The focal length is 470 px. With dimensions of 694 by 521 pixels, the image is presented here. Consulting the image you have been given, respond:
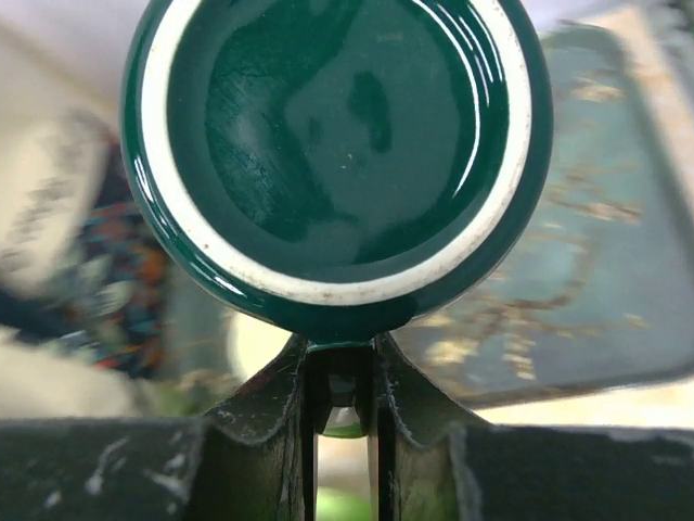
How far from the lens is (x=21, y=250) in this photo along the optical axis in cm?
32.3

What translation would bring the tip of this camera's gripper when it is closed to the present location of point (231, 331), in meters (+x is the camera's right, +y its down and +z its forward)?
(-0.109, 0.045, 0.296)

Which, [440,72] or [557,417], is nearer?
[440,72]

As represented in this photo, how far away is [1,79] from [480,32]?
33.4 centimetres

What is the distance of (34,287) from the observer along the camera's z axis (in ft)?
1.08

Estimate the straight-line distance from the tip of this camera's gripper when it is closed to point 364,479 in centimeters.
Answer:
25.0

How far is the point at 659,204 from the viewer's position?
13.22 inches

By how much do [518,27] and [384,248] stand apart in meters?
0.05

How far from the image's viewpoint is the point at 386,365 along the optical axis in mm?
102

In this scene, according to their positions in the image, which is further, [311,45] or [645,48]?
[645,48]

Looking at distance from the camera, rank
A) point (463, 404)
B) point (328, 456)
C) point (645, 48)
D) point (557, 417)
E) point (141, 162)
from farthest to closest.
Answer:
point (645, 48) > point (328, 456) > point (463, 404) > point (557, 417) > point (141, 162)

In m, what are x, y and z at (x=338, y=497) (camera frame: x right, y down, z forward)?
(-0.005, 0.166, 0.325)

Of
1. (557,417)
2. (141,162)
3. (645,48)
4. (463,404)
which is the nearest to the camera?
(141,162)

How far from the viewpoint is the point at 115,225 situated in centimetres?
37.9

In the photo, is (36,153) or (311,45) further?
(36,153)

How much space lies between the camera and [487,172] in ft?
0.30

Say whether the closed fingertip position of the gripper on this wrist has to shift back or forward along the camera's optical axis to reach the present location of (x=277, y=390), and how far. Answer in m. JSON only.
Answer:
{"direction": "back", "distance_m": 0.061}

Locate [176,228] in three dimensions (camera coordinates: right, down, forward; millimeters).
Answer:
(-31, -6, 87)

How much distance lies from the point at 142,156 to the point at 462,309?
1.019 ft

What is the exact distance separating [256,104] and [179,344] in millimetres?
411

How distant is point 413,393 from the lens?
8.7 centimetres

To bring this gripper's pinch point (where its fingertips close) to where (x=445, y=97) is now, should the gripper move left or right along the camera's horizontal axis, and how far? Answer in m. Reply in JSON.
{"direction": "right", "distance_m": 0.019}

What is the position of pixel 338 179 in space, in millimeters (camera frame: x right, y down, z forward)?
(-2, -16, 96)

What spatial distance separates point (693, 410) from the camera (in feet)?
0.95

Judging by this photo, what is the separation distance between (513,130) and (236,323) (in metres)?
0.39

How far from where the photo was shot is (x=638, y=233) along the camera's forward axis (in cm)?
33.5

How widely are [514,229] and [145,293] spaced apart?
0.38 metres
